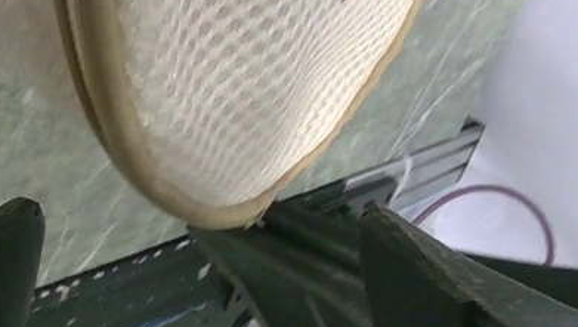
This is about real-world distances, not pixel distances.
> What's the length of the vector from point (336, 173) to point (566, 253)?
Approx. 326 millimeters
> Estimate the camera's range to point (336, 173).
Approx. 490 millimeters
> Which object lies further away from the lens, point (232, 231) or point (524, 90)?
Point (524, 90)
